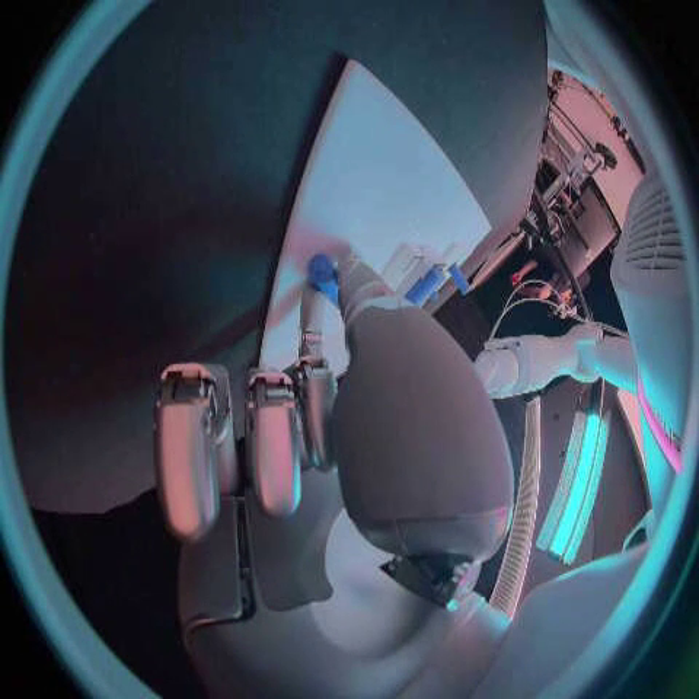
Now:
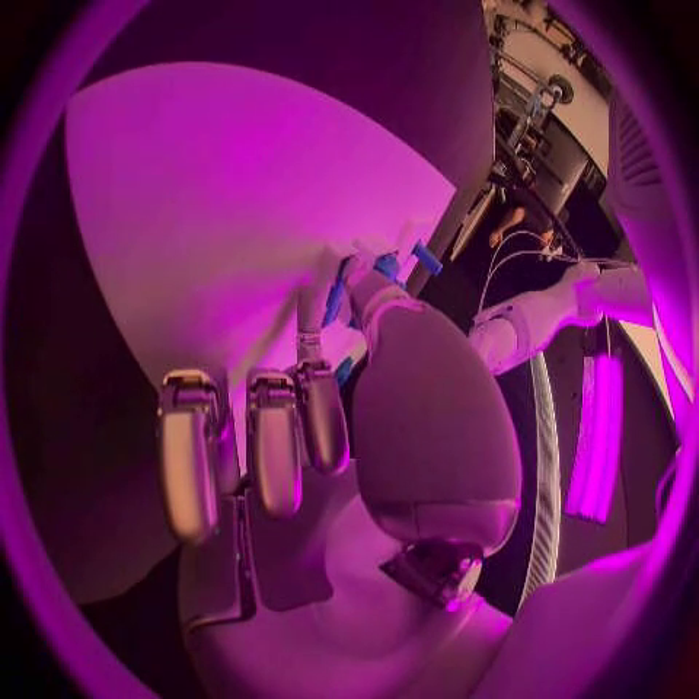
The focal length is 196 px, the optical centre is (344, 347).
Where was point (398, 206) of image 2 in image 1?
[452, 229]
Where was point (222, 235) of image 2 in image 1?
[366, 206]
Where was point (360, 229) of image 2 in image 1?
[426, 238]
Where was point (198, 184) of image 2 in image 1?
[372, 169]
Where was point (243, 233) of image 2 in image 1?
[375, 212]
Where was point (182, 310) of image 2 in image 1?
[321, 243]
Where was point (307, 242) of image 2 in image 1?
[399, 234]
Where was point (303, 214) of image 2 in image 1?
[405, 215]
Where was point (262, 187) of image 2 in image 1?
[396, 189]
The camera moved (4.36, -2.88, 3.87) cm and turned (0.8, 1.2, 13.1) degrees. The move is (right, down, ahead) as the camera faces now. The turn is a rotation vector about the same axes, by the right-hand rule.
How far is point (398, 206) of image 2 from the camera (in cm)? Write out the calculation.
Same point in image 1: (452, 229)
Lens distortion: too large to triangulate
Estimated depth ≈ 15.3 cm
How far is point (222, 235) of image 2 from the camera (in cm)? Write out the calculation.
Same point in image 1: (366, 206)
Lens distortion: too large to triangulate
Estimated depth ≈ 6.3 cm
